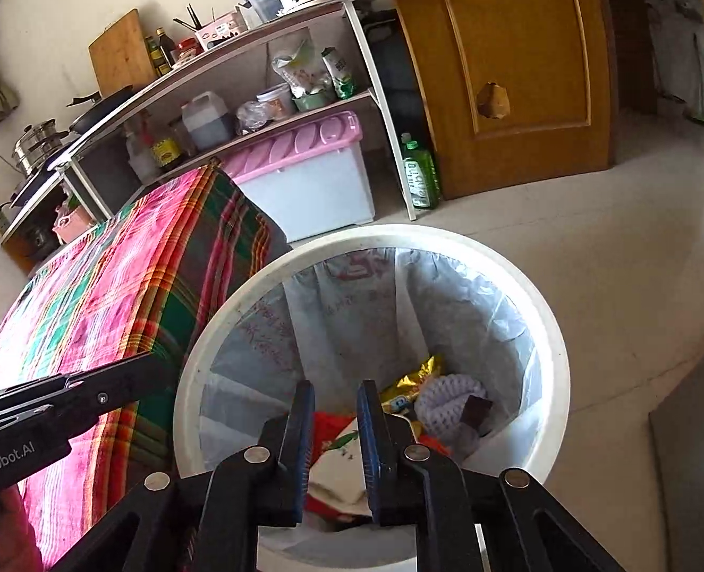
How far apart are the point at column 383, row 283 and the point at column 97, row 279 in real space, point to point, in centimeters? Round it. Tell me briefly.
Roughly 32 centimeters.

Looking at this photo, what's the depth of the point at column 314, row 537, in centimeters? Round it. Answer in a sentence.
The camera is 14 centimeters from the point at column 314, row 537.

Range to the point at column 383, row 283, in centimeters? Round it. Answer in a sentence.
It's about 28 centimeters away.

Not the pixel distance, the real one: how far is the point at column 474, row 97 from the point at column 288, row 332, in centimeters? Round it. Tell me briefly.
Estimated: 94 centimeters.

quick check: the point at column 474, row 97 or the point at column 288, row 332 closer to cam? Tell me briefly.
The point at column 288, row 332, it seems.

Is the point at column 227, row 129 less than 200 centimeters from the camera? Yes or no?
yes

